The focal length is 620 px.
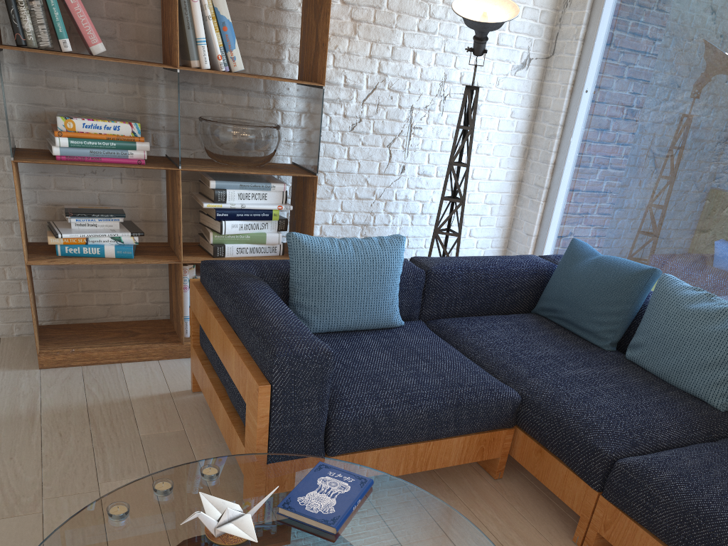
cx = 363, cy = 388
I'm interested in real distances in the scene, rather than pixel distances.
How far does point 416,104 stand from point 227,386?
2186 millimetres

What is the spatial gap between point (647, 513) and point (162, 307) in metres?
2.65

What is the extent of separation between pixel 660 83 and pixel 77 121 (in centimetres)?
282

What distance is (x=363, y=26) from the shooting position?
10.5ft

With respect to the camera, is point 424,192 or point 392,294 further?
point 424,192

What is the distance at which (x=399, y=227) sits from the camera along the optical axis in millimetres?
3830

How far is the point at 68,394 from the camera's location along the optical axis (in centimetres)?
272

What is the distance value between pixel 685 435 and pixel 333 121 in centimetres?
239

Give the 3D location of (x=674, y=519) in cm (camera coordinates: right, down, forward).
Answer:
(90, 38, 179)

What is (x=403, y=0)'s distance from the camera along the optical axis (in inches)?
127

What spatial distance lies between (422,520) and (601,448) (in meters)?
0.81

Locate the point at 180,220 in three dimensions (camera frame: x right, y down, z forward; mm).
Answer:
(-844, -777, 2858)

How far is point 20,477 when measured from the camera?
2.17 meters

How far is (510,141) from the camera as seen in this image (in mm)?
3885

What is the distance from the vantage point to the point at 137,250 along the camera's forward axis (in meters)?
3.02

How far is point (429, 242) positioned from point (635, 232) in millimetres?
1216

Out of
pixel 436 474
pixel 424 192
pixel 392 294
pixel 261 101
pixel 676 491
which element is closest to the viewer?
pixel 676 491

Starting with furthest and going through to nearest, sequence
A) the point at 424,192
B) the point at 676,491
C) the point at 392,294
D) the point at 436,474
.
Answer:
the point at 424,192 → the point at 392,294 → the point at 436,474 → the point at 676,491

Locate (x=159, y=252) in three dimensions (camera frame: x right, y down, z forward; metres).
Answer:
(-1.00, -0.66, 3.03)

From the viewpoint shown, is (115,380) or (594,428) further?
(115,380)

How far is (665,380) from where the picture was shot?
2512mm

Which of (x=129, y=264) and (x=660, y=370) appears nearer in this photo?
(x=660, y=370)

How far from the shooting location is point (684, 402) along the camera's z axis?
2339mm
